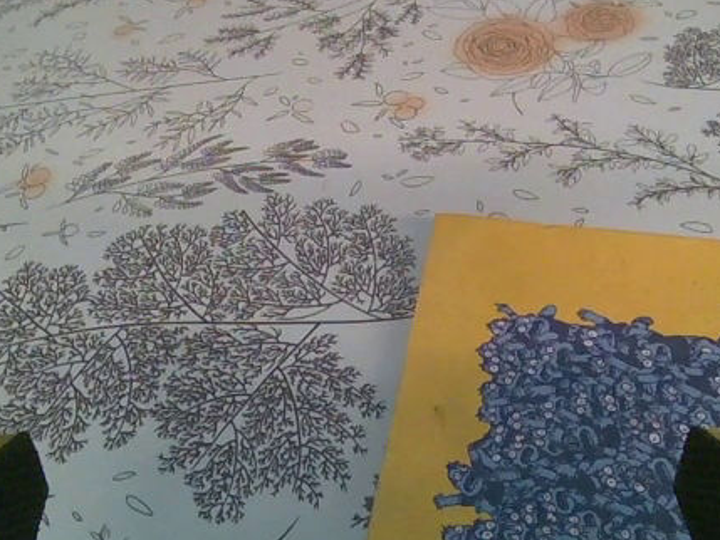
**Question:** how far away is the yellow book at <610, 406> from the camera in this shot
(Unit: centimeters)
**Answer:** around 15.4 cm

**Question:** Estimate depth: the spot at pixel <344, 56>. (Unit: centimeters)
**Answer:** around 27.0 cm

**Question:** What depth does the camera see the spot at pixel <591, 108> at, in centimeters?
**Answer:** around 23.3 cm

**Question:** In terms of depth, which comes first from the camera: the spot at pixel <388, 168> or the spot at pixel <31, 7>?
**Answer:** the spot at pixel <388, 168>

